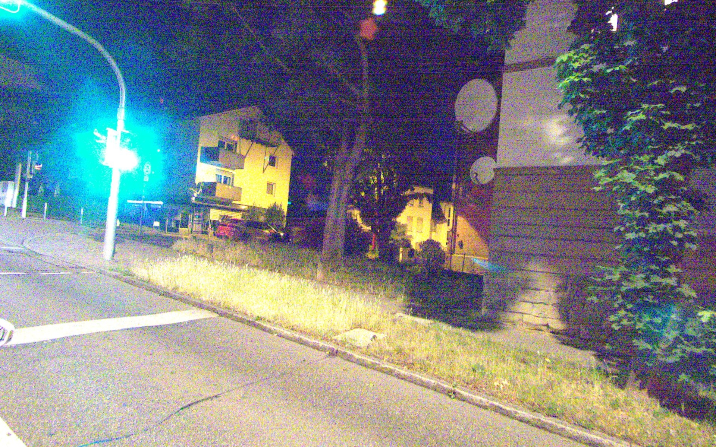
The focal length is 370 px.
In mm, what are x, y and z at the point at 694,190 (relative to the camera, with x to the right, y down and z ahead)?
(3698, -461, 4056)

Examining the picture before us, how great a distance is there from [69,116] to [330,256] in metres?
21.7

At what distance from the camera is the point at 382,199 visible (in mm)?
24055

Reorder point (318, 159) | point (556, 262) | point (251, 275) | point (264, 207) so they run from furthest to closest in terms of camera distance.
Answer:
point (264, 207) > point (318, 159) > point (251, 275) > point (556, 262)

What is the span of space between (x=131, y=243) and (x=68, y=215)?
49.5 feet

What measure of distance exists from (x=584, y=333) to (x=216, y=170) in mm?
29893

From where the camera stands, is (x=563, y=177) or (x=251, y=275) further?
(x=251, y=275)

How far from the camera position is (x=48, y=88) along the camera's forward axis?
2081 cm

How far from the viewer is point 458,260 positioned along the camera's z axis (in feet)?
71.6

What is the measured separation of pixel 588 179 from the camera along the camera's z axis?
6521 millimetres

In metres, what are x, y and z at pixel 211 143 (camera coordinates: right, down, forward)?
(-12.16, -7.08, 30.17)

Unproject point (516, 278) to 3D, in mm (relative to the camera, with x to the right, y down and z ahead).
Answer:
(2977, 823, 6986)

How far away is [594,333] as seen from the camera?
6.31 m

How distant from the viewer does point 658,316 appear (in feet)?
12.2

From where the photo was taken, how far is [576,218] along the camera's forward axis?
6568 mm

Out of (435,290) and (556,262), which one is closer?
(556,262)

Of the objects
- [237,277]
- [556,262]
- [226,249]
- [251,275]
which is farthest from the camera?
[226,249]

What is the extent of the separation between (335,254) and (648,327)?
906cm

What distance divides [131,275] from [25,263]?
2.63 m

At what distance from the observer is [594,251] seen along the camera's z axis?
6.41m

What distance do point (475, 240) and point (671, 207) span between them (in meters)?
17.4

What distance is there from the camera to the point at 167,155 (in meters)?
31.3
